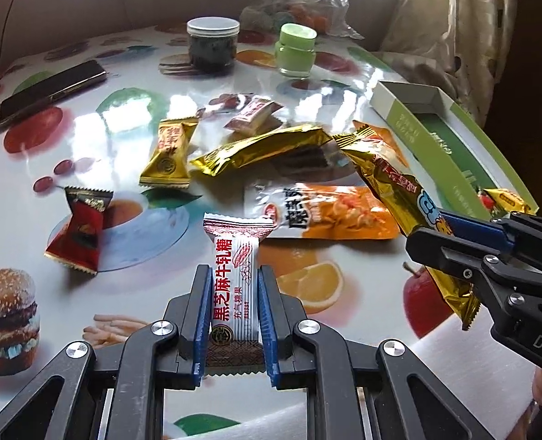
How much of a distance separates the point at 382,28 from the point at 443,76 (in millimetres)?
233

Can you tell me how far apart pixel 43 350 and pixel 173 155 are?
0.173m

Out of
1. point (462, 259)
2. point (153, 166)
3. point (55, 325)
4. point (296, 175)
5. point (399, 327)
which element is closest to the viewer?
point (462, 259)

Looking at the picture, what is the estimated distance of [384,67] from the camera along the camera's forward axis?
0.440 m

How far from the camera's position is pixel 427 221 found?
0.427 ft

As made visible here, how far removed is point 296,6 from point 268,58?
0.175 metres

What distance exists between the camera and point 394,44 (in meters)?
0.639

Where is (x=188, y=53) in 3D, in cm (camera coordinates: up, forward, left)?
(22.5, 31.9, 10.5)

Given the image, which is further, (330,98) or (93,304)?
(330,98)

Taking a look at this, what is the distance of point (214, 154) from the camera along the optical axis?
214 millimetres

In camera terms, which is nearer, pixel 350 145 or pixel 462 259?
pixel 462 259

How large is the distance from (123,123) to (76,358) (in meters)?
0.246

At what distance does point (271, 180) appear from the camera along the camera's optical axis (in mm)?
225

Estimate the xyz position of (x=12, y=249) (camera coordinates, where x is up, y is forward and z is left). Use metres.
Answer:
(-0.027, 0.144, 0.193)

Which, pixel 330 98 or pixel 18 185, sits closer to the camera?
pixel 18 185

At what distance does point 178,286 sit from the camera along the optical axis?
164 millimetres

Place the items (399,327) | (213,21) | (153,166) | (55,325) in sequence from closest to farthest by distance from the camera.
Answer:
(55,325), (399,327), (153,166), (213,21)

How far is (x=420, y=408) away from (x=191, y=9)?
0.652 metres

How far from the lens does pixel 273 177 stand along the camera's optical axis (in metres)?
0.228

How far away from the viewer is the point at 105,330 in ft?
0.453

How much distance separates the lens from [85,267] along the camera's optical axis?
15.0cm

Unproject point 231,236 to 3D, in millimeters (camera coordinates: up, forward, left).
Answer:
(-7, 123, 17)

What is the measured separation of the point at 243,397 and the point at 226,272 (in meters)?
0.083
